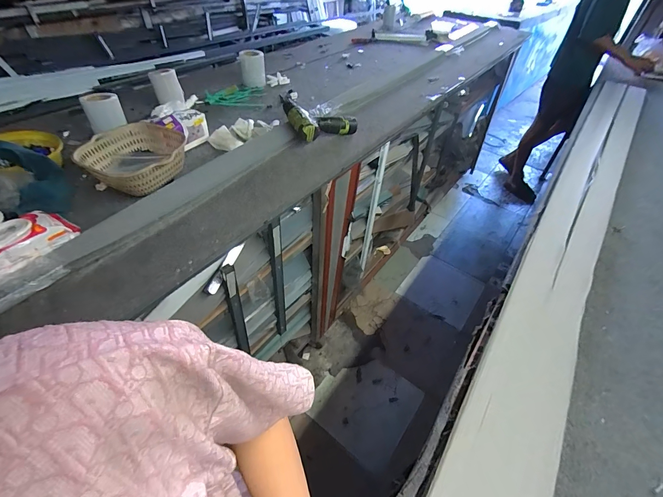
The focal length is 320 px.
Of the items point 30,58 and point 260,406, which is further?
point 30,58

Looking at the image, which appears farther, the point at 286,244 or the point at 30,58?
the point at 30,58

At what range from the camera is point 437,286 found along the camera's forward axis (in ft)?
6.319

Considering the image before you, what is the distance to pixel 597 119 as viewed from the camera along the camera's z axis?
1.300m

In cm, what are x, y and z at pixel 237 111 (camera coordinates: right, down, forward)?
(-30.3, -43.9, 102.7)

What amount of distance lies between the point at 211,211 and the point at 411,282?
149.9 cm

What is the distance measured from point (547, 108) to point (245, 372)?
9.120ft

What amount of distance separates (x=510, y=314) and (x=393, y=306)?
1195 millimetres

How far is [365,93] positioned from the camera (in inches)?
47.69

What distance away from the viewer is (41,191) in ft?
1.873

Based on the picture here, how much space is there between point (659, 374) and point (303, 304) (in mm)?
958

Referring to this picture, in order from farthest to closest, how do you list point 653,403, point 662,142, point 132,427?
point 662,142, point 653,403, point 132,427

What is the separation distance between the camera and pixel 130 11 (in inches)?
63.69

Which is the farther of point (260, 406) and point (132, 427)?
point (260, 406)

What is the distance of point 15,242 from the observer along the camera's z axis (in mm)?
506

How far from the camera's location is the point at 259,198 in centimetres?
72.7

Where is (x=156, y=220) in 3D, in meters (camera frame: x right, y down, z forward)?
(-0.347, -0.056, 0.632)

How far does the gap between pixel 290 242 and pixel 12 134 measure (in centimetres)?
67.1

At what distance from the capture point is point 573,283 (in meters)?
0.705

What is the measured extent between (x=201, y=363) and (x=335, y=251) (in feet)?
3.199

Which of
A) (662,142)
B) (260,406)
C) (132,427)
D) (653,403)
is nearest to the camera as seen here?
(132,427)

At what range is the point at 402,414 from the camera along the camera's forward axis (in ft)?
4.678

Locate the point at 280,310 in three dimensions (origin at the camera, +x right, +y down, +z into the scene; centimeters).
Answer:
(-16.4, 19.9, 103.0)
